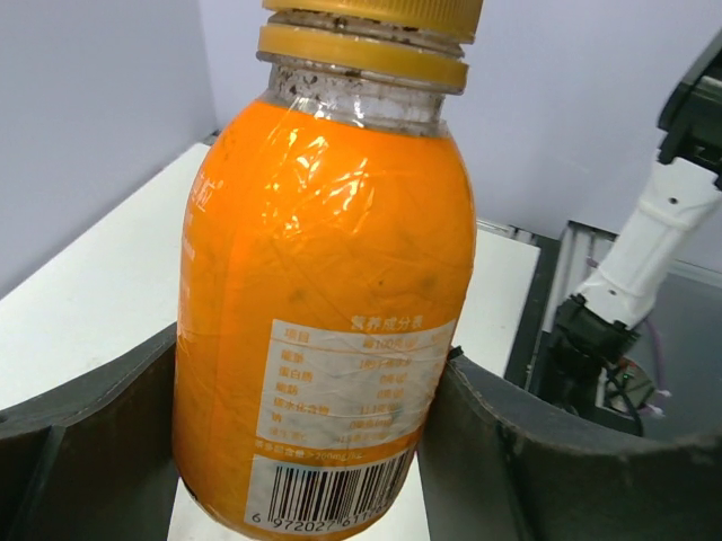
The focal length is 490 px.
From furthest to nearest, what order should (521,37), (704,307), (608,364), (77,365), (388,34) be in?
1. (704,307)
2. (521,37)
3. (77,365)
4. (608,364)
5. (388,34)

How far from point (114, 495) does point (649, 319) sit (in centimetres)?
81.1

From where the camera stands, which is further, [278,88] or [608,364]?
[608,364]

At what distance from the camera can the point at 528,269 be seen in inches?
31.78

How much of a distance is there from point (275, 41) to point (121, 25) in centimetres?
82.2

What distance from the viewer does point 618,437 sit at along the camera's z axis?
2.70 inches

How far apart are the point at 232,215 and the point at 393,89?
3.4 centimetres

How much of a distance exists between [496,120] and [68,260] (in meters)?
0.727

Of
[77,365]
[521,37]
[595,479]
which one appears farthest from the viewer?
[521,37]

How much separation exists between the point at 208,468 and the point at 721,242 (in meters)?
0.911

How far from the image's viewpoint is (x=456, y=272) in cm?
9.1

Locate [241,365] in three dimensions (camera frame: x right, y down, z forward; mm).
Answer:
(-22, 17, 87)

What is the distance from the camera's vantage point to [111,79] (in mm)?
750

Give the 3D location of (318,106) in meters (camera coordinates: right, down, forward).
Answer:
(-0.007, -0.028, 0.083)

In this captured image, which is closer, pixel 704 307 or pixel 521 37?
pixel 521 37

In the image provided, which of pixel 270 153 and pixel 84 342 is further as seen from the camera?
pixel 84 342

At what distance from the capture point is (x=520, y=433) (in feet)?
0.229

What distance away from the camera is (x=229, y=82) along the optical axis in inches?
38.43

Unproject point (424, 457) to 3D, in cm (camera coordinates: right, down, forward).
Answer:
(1.5, 4.6, 12.1)

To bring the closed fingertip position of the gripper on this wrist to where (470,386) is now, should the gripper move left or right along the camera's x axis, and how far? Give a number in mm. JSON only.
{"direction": "right", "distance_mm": 39}

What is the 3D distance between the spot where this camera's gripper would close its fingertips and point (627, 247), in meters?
0.439

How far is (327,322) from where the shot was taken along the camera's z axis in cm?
8.3

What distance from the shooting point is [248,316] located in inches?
3.29

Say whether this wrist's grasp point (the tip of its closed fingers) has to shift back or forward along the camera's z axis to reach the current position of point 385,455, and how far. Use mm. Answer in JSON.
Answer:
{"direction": "back", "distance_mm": 49}

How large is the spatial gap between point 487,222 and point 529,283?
0.166 metres

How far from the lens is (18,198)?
665 mm

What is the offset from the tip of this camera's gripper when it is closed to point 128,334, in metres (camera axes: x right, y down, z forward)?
(-0.310, 0.071, 0.509)
